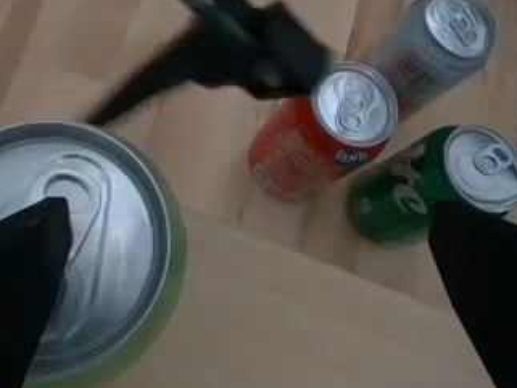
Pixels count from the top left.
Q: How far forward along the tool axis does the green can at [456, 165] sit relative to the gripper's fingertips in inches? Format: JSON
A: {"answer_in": 7.3}
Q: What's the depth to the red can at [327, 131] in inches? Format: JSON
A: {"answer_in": 11.7}
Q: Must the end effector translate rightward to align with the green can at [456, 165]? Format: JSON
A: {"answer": true}
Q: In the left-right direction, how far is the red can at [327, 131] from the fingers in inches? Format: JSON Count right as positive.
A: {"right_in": 2.3}
